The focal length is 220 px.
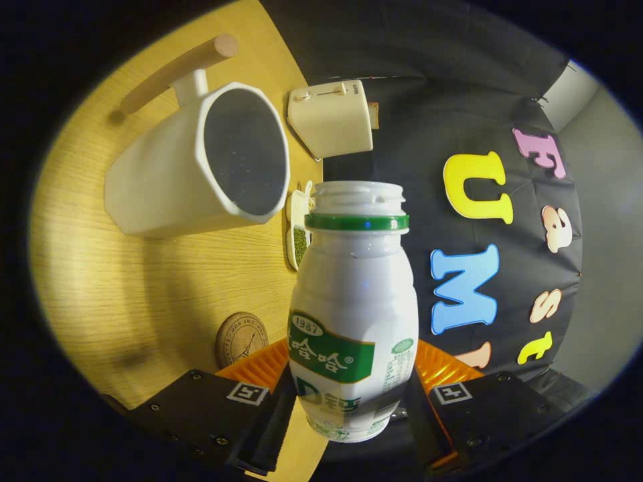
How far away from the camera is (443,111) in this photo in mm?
679

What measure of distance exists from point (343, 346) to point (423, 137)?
2.897 feet

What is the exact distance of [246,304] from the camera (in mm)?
236

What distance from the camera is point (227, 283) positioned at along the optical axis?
21.5 centimetres

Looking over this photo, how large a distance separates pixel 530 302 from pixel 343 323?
1001 millimetres

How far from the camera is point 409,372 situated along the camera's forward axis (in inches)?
3.18

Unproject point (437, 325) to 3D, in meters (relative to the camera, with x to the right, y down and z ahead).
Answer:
(0.396, 0.342, 0.637)

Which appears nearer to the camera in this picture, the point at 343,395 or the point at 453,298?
the point at 343,395

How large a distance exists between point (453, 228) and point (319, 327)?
2.421 ft

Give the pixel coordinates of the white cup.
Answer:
(187, 171)

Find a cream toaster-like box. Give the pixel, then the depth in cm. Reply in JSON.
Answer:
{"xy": [331, 119], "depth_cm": 35.4}

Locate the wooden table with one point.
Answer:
(120, 281)

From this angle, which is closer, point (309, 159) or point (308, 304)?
point (308, 304)

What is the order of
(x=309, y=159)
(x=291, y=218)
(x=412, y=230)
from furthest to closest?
(x=412, y=230) → (x=309, y=159) → (x=291, y=218)

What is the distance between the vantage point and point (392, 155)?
2.323 feet

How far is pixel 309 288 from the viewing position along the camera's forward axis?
0.078 meters

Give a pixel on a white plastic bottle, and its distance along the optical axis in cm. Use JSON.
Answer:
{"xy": [353, 301], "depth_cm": 7.0}

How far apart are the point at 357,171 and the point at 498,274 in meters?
0.680

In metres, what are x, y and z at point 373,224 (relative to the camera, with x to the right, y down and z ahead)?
(0.017, -0.006, 0.071)

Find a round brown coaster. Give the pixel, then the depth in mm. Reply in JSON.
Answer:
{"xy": [242, 338], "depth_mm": 191}

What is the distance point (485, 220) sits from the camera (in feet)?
2.064

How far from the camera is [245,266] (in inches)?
10.04
